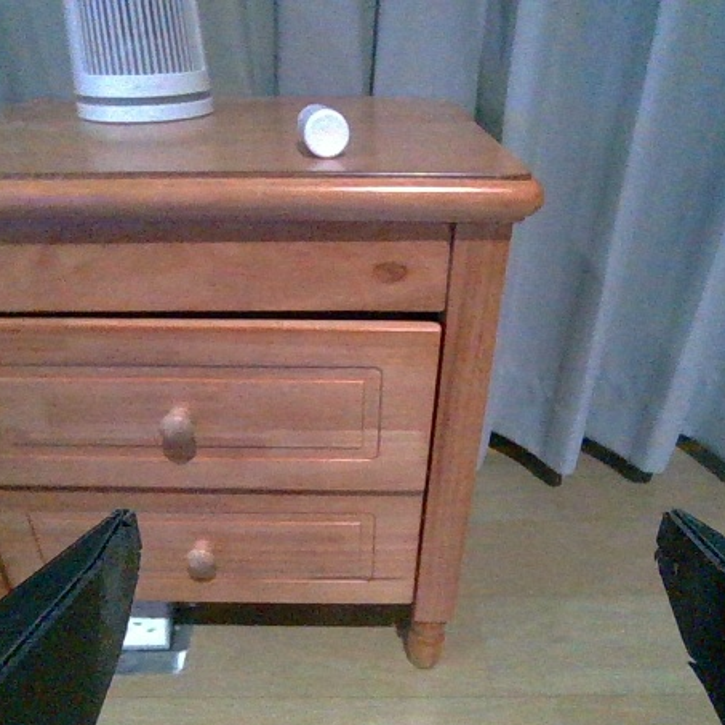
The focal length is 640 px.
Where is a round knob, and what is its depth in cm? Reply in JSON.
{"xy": [178, 429], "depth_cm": 47.2}
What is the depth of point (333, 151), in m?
0.421
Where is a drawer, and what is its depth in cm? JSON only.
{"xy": [312, 402], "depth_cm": 46.6}
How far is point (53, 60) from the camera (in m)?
0.699
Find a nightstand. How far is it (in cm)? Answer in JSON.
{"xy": [479, 320], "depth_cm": 44.1}
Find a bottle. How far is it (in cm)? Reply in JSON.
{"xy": [322, 130], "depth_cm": 41.6}
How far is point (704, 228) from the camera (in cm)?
73.3
